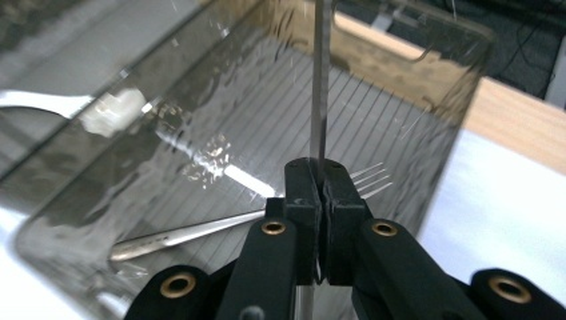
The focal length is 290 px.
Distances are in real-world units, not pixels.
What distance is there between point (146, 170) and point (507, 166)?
0.928 ft

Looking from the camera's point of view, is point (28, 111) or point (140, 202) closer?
point (140, 202)

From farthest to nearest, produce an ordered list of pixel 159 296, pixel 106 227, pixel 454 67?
pixel 454 67, pixel 106 227, pixel 159 296

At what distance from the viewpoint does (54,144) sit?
0.485ft

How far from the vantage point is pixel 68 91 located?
0.25 meters

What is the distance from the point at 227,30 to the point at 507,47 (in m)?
1.45

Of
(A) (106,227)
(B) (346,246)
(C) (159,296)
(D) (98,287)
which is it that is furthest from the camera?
(A) (106,227)

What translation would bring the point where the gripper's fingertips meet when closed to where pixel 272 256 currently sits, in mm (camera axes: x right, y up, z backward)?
(-11, -12, 52)

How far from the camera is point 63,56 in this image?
26.7 cm

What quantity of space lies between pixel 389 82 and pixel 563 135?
158mm

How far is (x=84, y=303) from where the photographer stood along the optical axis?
122 mm

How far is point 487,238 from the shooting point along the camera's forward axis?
207mm

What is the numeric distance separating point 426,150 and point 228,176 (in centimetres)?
14.4

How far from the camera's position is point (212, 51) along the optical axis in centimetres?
20.9

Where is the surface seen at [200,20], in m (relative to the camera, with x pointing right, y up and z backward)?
(-0.053, 0.093, -0.190)

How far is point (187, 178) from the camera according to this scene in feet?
0.72

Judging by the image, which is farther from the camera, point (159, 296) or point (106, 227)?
point (106, 227)

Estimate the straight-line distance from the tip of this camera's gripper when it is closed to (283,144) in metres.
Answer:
0.13

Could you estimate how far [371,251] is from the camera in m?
0.06

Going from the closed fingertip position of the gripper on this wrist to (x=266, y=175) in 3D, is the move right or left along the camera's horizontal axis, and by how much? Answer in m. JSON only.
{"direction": "left", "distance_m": 0.021}

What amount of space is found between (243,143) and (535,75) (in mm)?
1413

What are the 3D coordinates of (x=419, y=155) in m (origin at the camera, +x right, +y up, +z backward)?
(0.104, 0.004, -0.218)

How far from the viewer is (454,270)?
0.20 metres

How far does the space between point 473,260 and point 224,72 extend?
8.95 inches

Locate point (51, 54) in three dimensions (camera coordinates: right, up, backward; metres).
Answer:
(-0.214, 0.100, -0.267)

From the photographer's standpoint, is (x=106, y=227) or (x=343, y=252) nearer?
(x=343, y=252)

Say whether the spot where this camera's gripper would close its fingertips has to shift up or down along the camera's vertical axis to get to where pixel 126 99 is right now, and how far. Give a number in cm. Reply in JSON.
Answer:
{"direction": "up", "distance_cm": 4.5}
